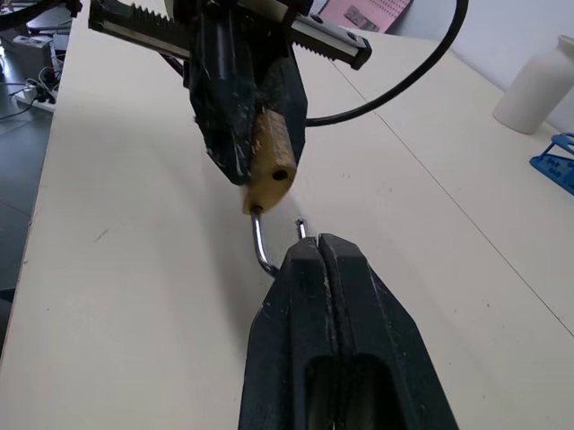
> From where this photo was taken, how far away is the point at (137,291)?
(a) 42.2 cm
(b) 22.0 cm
(b) 22.0 cm
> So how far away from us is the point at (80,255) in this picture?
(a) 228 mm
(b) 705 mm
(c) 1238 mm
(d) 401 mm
(a) 228 mm
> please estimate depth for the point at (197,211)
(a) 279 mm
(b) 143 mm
(a) 279 mm
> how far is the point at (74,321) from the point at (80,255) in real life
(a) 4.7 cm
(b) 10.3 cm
(a) 4.7 cm
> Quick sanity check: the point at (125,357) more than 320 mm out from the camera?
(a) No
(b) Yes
(a) No
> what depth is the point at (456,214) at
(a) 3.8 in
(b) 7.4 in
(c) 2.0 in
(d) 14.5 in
(d) 14.5 in
